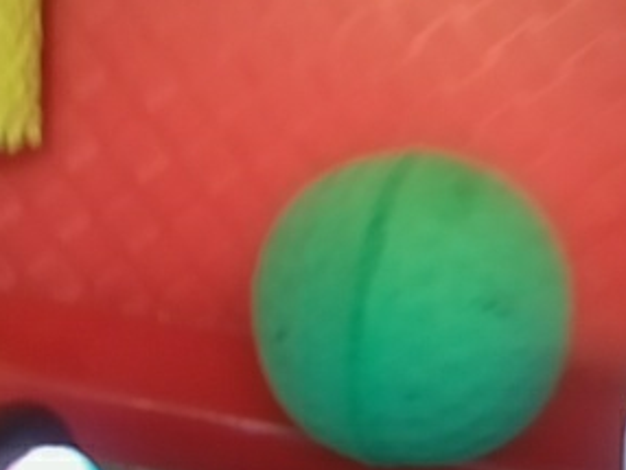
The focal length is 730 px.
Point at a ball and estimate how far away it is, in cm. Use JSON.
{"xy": [410, 307], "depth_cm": 7.6}
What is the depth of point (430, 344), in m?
0.077
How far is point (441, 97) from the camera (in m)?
0.109
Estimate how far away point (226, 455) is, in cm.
9.3
